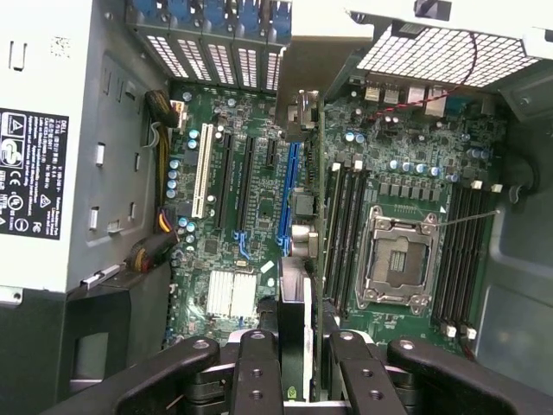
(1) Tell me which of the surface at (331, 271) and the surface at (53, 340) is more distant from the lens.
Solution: The surface at (331, 271) is farther.
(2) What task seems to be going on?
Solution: A gripper seems to be working on parts inside a desktop computer.
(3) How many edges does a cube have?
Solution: A cube has 12 edges.
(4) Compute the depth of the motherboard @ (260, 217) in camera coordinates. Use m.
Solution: I'd estimate 0.324 m.
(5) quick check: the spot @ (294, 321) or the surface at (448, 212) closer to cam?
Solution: The spot @ (294, 321), I think.
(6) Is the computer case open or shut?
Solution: The computer case is open, with its insides showing.
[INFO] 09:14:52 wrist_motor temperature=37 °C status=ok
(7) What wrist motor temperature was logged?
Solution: The logged wrist motor temperature was 37 °C.
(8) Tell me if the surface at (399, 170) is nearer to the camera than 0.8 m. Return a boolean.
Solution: True
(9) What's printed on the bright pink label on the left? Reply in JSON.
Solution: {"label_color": "black", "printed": "white symbols and text", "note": "the label on the left is black, not pink"}
